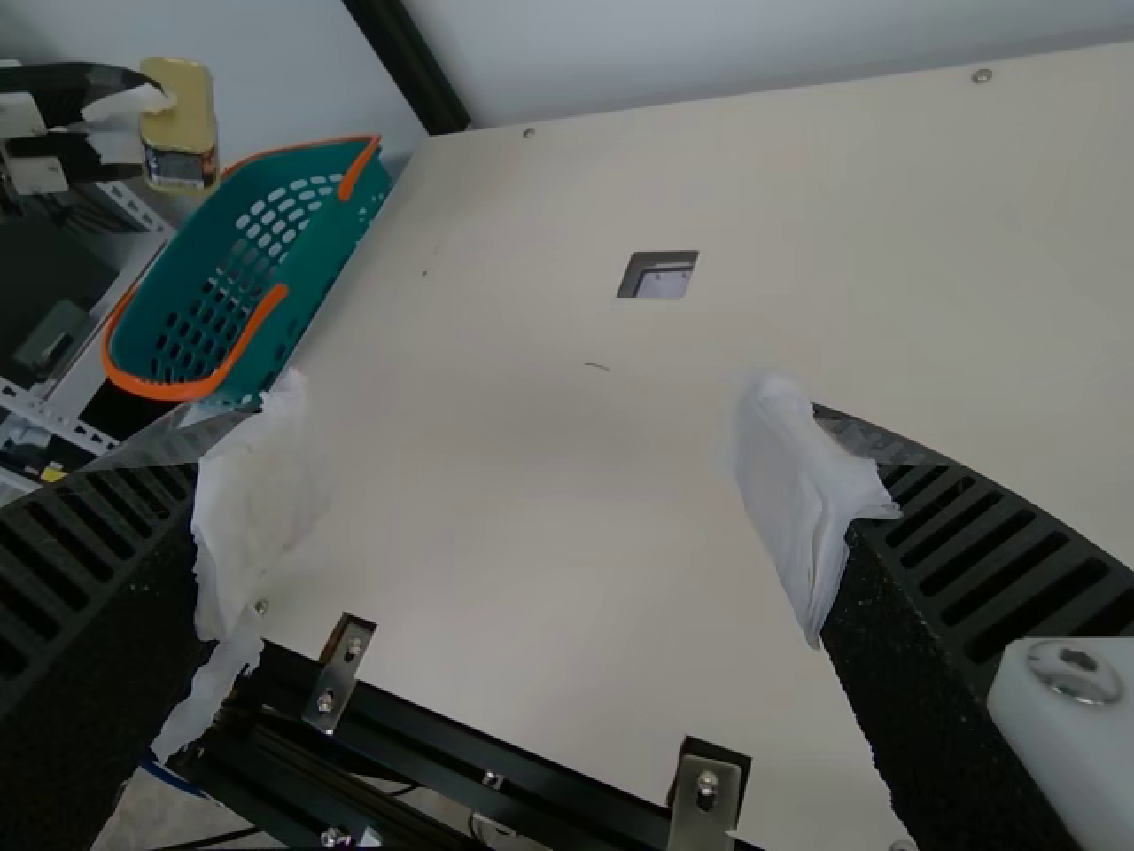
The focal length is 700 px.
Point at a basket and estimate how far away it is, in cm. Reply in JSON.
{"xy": [209, 327], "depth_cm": 90.6}
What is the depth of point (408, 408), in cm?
62.6
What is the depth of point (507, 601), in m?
0.487
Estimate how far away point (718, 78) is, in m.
0.699
